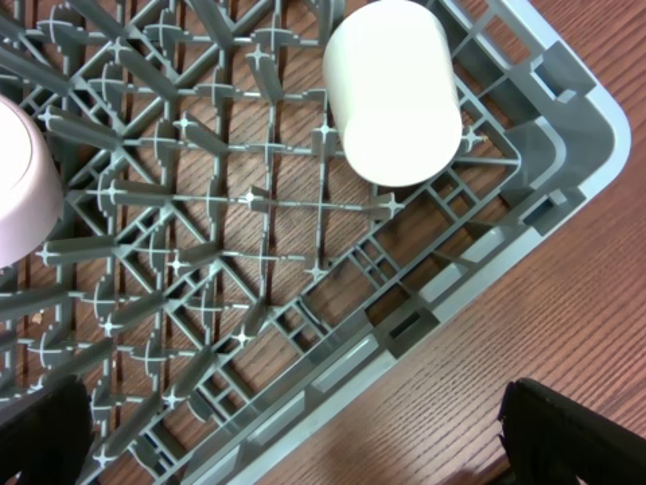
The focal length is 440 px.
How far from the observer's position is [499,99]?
0.29 metres

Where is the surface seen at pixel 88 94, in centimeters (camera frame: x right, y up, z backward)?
(-17.1, 10.7, -30.5)

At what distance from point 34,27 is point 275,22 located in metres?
0.18

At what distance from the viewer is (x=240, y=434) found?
273 mm

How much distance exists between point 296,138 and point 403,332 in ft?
0.53

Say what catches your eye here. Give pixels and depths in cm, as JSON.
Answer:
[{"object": "white cup", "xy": [393, 92], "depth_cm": 20.6}]

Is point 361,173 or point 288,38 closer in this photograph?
point 361,173

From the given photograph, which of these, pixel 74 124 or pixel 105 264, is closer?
pixel 74 124

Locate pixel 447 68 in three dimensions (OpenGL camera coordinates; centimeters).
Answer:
(6.2, 8.8, -22.3)

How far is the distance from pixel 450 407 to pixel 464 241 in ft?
0.41

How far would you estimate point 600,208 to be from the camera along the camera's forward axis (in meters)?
0.33

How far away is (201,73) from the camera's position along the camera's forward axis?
30.9cm

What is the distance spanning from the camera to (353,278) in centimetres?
32.3

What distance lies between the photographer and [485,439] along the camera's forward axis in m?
0.34

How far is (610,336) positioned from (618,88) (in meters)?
0.18

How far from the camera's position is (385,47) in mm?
217

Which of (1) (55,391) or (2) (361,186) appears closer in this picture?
(1) (55,391)

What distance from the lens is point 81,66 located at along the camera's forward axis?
0.31 meters
